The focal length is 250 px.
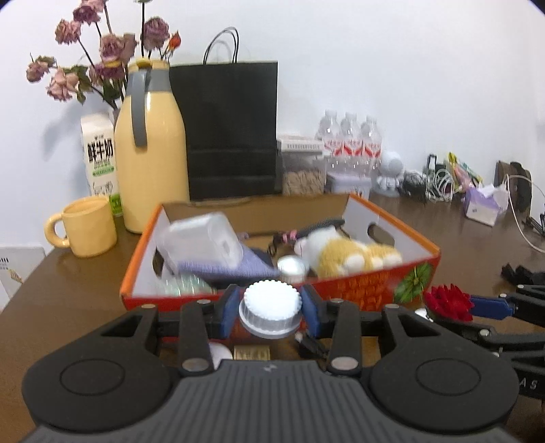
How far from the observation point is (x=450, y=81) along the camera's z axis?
629mm

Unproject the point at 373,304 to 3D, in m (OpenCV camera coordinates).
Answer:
(0.106, 0.079, 0.240)

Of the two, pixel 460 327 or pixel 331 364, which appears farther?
pixel 460 327

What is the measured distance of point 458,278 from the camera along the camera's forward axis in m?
0.31

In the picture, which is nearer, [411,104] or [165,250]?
[165,250]

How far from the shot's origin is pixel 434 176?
69.3 cm

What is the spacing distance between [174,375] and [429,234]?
1.759 feet

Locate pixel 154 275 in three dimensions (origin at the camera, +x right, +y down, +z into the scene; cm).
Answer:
(-12.4, 5.1, 25.1)

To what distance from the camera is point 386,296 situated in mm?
240

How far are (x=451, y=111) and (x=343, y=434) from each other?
1.02 metres

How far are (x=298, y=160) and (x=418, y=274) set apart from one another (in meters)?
0.38

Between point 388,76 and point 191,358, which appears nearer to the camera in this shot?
point 191,358

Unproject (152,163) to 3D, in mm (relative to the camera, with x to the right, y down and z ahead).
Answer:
(-196, -106, 380)

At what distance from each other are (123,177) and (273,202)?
0.876 ft

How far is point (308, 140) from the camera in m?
0.53

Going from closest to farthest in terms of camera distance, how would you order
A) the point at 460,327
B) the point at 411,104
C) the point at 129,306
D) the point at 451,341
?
1. the point at 451,341
2. the point at 460,327
3. the point at 129,306
4. the point at 411,104

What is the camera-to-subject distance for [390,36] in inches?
21.72

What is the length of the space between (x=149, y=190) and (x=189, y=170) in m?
0.16

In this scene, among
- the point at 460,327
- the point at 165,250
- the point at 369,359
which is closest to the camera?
the point at 460,327

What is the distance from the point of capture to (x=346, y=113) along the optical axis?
626 mm

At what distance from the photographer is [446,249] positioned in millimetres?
399

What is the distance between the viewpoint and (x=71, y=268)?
0.31 meters

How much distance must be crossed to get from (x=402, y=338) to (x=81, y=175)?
2.654 feet
